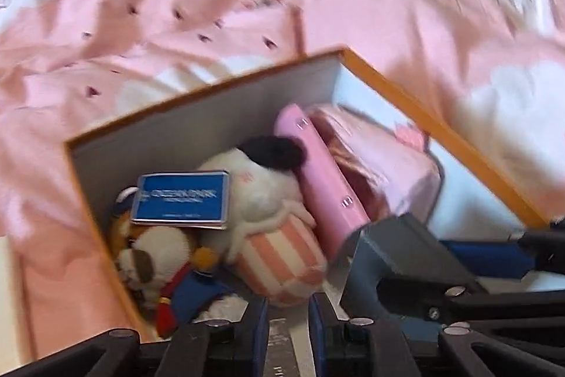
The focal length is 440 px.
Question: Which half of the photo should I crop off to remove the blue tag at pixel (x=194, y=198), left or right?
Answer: Left

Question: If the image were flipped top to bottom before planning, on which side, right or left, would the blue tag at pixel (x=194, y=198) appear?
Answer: Left

